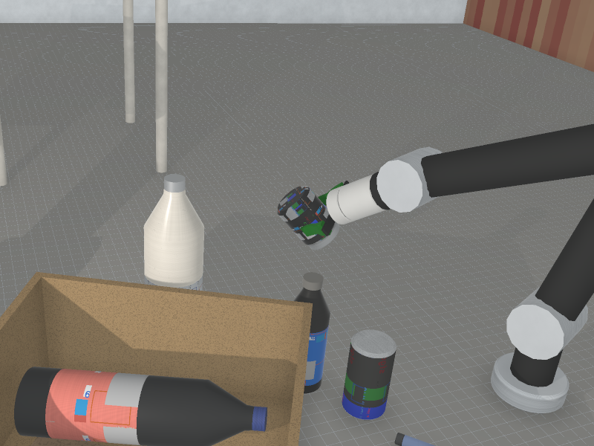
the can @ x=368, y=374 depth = 1.01 meters
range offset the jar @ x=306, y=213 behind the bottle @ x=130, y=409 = 0.43 meters
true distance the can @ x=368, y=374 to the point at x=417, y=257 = 0.55 meters
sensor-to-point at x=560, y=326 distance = 1.02 meters
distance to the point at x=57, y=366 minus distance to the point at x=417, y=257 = -0.43 meters
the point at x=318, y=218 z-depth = 1.32 meters
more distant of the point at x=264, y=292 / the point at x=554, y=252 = the point at x=554, y=252
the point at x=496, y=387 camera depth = 1.13 meters
